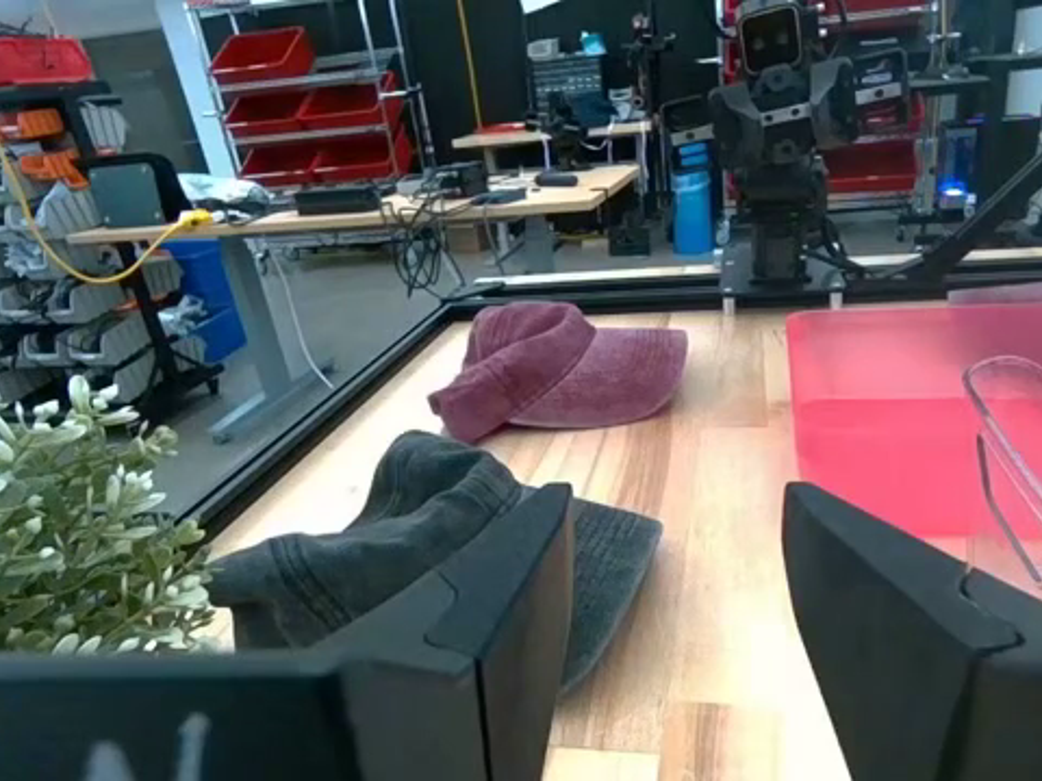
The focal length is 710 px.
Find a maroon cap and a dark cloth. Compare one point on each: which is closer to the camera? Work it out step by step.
Maroon cap: at (561, 372), depth ≈ 53.1 cm
Dark cloth: at (300, 584), depth ≈ 29.0 cm
Depths: 29.0 < 53.1
Closer: dark cloth
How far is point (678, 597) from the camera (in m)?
0.349
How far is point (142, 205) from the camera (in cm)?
208.8
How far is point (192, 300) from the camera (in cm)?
266.2
